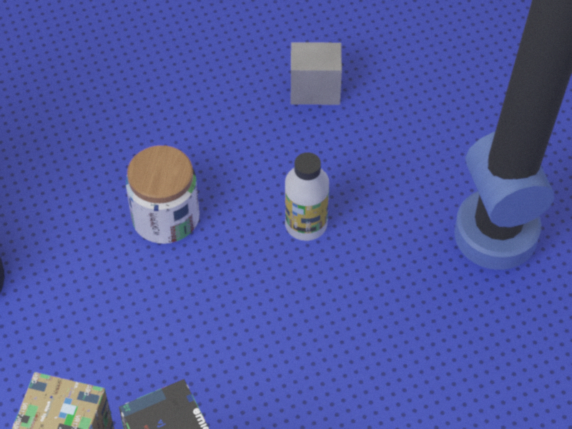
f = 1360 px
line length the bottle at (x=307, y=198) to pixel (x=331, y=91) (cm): 22
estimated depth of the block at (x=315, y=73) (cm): 167
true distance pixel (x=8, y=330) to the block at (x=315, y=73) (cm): 48
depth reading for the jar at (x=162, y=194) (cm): 153
